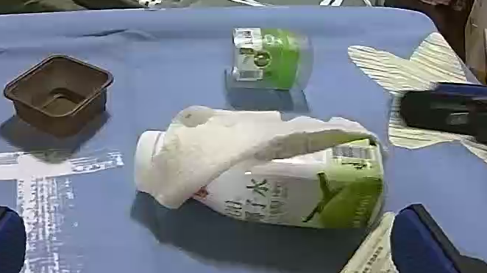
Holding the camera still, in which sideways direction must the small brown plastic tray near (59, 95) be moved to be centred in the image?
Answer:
Right
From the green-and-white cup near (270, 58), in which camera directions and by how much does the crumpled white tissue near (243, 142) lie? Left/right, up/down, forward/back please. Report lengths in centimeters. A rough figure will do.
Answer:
3 cm to the left, 6 cm down and 12 cm back
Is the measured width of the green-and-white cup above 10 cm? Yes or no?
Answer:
No
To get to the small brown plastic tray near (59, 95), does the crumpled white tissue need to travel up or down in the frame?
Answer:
Up
